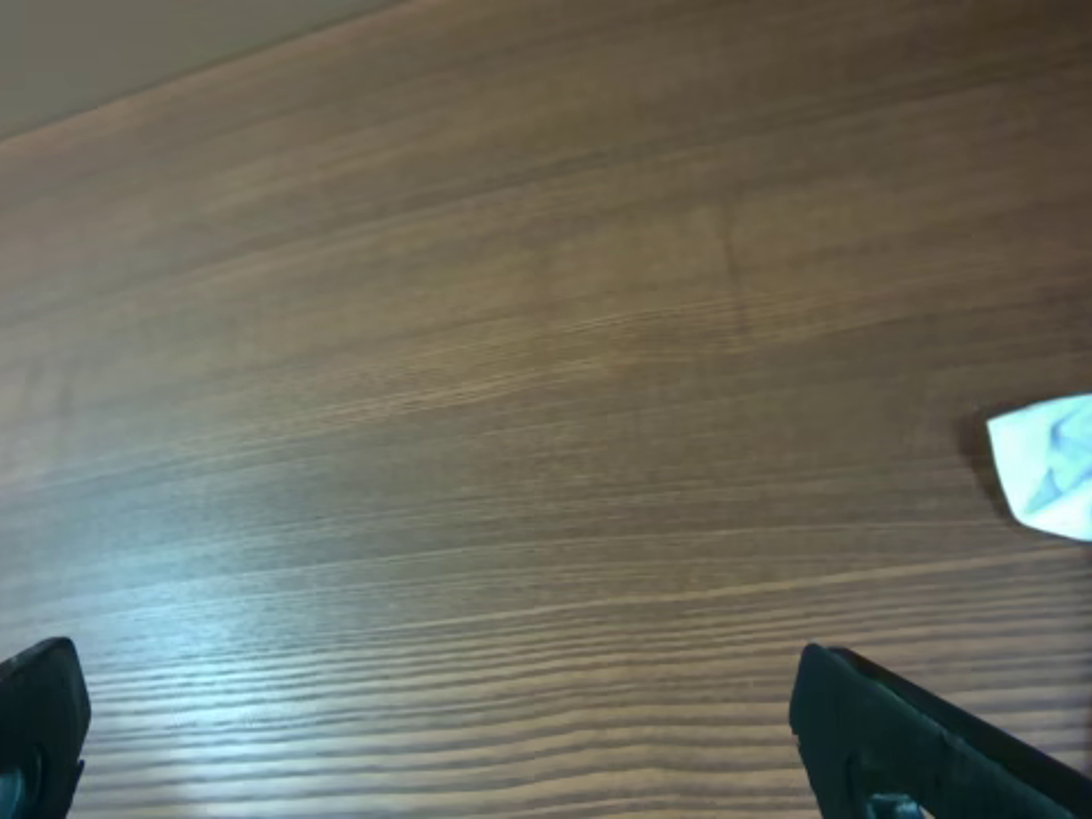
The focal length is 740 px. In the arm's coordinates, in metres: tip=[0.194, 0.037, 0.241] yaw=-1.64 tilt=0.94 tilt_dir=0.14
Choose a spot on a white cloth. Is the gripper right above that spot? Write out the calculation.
White cloth: at (1090, 451)
Where the gripper would land: (620, 760)
Offset right in the picture ≈ 0.203 m
Offset up in the picture ≈ 0.112 m
Picture right, in the arm's axes = (cos(yaw), sin(yaw)) = (cos(-1.64), sin(-1.64)) = (-0.069, -0.998)
Picture up, in the arm's axes = (-sin(yaw), cos(yaw)) = (0.998, -0.069)
Move = offset right * picture right + offset up * picture up = 0.203 * (-0.069, -0.998) + 0.112 * (0.998, -0.069) = (0.098, -0.210) m
New position = tip + move = (0.194, 0.037) + (0.098, -0.210) = (0.292, -0.173) m
Length of the move = sqrt(0.098^2 + (-0.210)^2) = 0.232 m
Lined up (within 0.02 m)? 0.232 >= 0.02, so no
